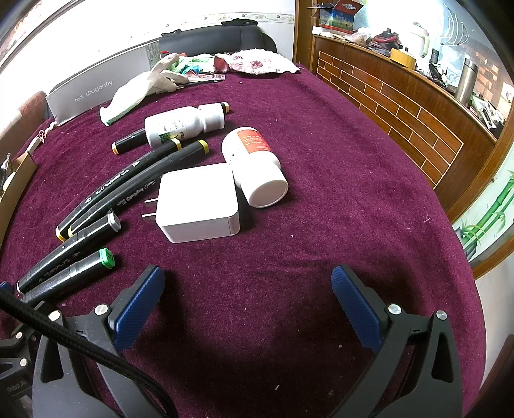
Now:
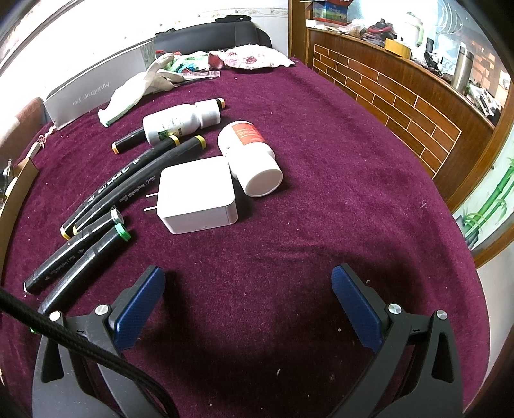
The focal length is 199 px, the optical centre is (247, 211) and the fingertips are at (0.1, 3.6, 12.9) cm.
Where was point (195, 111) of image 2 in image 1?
[199, 114]
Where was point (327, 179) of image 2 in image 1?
[331, 191]
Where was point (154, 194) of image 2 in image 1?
[153, 199]
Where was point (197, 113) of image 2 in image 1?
[200, 116]
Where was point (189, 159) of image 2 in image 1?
[191, 164]
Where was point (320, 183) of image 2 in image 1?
[325, 195]
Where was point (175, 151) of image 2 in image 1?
[176, 155]
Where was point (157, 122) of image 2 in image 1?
[159, 124]
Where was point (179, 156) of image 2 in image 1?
[181, 160]
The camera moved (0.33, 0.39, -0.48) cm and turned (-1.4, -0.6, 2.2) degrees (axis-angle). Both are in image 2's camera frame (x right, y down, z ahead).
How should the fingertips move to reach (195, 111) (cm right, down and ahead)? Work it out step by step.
In image 1: (199, 114)
Lens distortion: too large to triangulate
Estimated depth ≈ 17.5 cm
Right of the camera ≈ -5.1 cm
Down from the camera ≈ -9.9 cm
Offset = (right, down, depth) - fingertips = (-5.1, -9.9, 17.5) - (0.1, 3.6, 12.9) = (-5.2, -13.5, 4.6) cm
Between the fingers? no
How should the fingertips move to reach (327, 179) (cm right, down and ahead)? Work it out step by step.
In image 1: (331, 191)
Lens distortion: small
Without the rotation = (331, 191) rotated by (1.4, 0.6, -2.2) degrees = (333, 183)
Parallax in x = 333 - 327 = 6 px, too small to triangulate
Estimated depth ≈ 14.9 cm
Right of the camera ≈ 6.4 cm
Down from the camera ≈ -2.6 cm
Offset = (right, down, depth) - fingertips = (6.4, -2.6, 14.9) - (0.1, 3.6, 12.9) = (6.3, -6.2, 2.0) cm
Between the fingers? no
